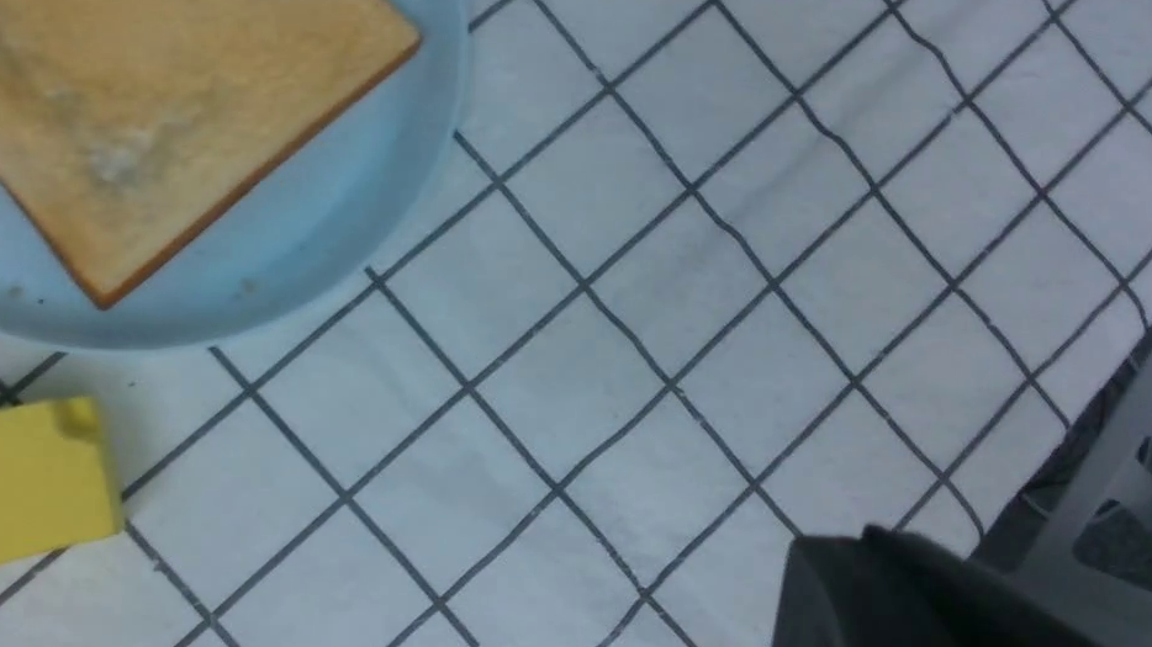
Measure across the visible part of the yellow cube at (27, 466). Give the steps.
Actual span ≈ 3.5 cm
Opposite edges: (12, 406), (48, 551)
Apparent span = √((48 − 12)² + (551 − 406)²) = 149 px
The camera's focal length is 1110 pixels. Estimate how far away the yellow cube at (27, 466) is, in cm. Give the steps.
Distance from the camera = focal length × actual span / apparent span = 1110 × 3.5 / 149 = 26.1 cm
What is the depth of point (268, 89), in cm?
30.2
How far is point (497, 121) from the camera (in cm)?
33.3
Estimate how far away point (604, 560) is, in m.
0.325
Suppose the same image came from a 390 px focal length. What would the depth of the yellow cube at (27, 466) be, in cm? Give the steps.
Distance from the camera = focal length × actual span / apparent span = 390 × 3.5 / 149 = 9.2 cm
